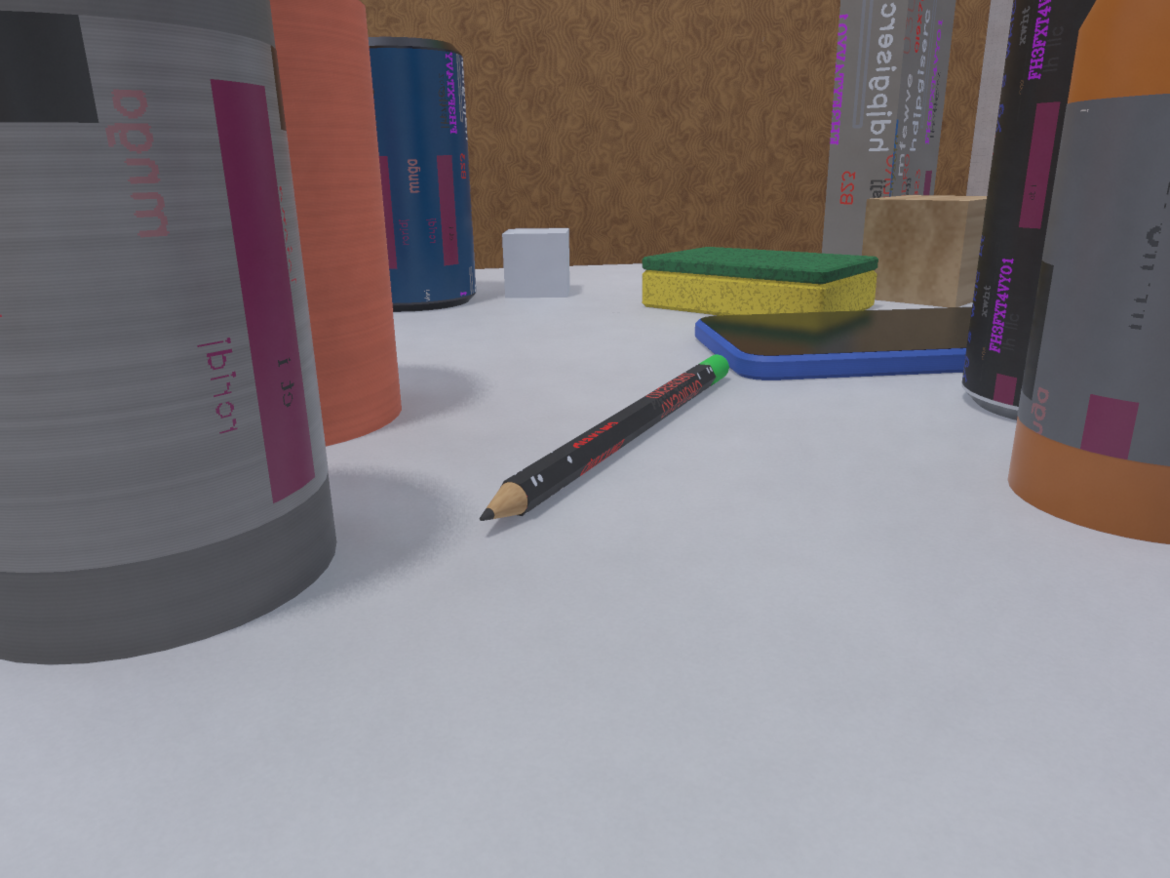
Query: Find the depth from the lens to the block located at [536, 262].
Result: 0.43 m
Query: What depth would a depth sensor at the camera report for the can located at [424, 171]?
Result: 0.38 m
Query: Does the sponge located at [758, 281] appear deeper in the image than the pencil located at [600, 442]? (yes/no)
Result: yes
